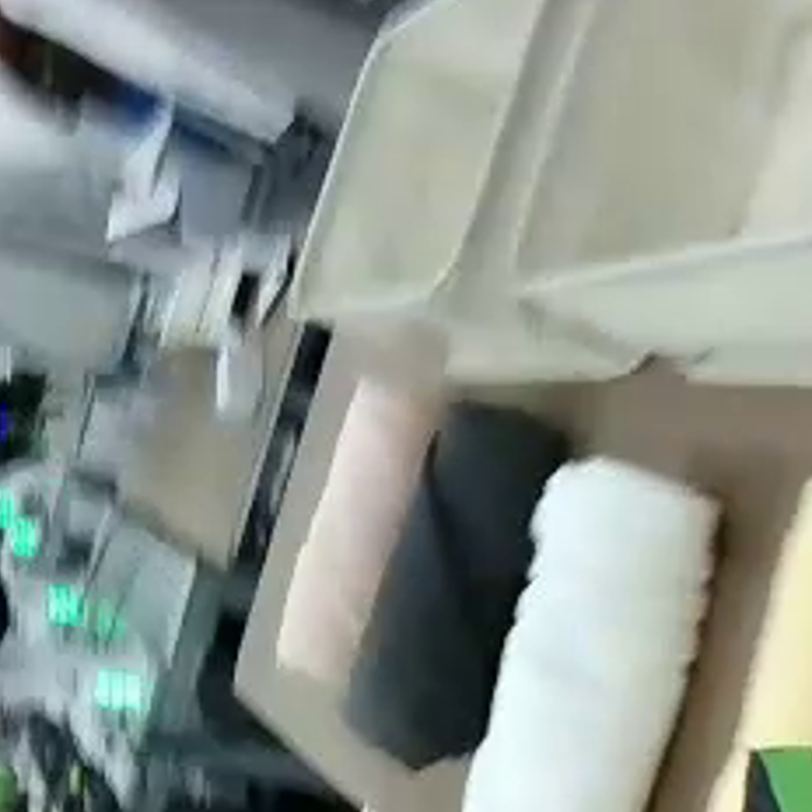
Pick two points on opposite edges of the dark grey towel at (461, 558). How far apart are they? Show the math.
True size ≈ 21.2 cm
Edge pixels: (400, 762), (507, 411)
Size in pixels = √((507 − 400)² + (762 − 411)²) = 367 px
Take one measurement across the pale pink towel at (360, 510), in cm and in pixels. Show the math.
True size ≈ 21.1 cm
Edge pixels: (303, 674), (401, 393)
Size in pixels = √((401 − 303)² + (674 − 393)²) = 298 px
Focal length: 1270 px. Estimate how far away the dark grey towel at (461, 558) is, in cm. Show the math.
Distance from the camera = focal length × true size ÷ size in pixels = 1270 × 21.2 ÷ 367 = 73.4 cm
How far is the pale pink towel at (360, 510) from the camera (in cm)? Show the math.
Distance from the camera = focal length × true size ÷ size in pixels = 1270 × 21.1 ÷ 298 = 89.9 cm
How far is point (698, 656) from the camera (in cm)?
59.0
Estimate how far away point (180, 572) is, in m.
2.200
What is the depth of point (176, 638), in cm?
204.4
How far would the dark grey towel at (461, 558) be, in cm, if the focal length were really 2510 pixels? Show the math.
Distance from the camera = focal length × true size ÷ size in pixels = 2510 × 21.2 ÷ 367 = 145.0 cm
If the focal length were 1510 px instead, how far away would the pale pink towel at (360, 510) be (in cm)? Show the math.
Distance from the camera = focal length × true size ÷ size in pixels = 1510 × 21.1 ÷ 298 = 106.9 cm
